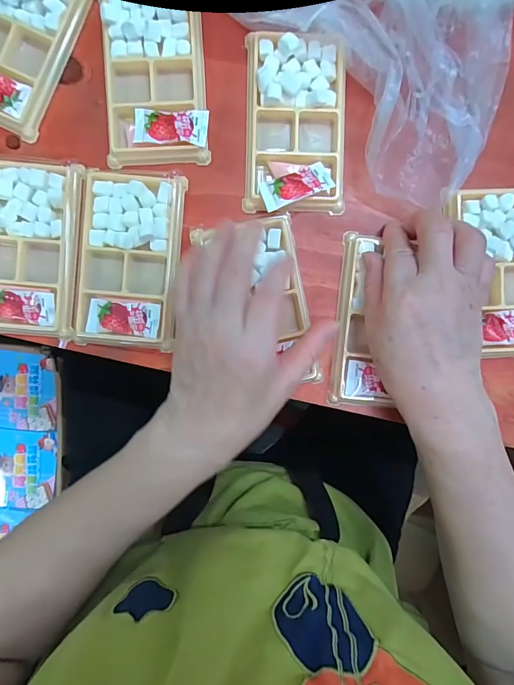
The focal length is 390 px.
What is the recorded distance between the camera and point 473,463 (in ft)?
0.841

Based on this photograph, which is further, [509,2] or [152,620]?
[509,2]

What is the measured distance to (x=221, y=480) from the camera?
36.7 centimetres

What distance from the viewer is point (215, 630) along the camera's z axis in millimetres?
219

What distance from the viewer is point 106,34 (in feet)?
0.967

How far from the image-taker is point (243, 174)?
0.312 metres

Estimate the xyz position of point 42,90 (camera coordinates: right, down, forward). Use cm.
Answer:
(-16.7, -19.7, 30.2)

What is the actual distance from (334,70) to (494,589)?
393mm

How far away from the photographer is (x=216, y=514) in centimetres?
33.3

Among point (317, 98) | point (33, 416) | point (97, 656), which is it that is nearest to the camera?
point (97, 656)

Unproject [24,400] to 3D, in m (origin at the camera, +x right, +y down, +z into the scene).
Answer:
(-0.417, 0.104, 0.694)

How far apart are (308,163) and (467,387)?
0.204 m

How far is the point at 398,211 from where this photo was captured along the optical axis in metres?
0.316

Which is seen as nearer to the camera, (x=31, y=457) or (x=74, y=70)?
(x=74, y=70)

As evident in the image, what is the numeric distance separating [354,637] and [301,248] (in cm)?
26.8

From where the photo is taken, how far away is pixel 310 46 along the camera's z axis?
0.300m

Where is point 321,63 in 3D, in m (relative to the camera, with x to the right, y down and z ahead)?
(0.050, -0.218, 0.302)

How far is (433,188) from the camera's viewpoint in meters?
0.303

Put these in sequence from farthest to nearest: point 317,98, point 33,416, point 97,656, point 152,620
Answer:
point 33,416, point 317,98, point 152,620, point 97,656

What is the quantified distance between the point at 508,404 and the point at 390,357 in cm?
13.5

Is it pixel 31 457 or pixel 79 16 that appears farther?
pixel 31 457

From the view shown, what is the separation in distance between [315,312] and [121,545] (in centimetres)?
22.0

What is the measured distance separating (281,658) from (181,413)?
0.149 meters
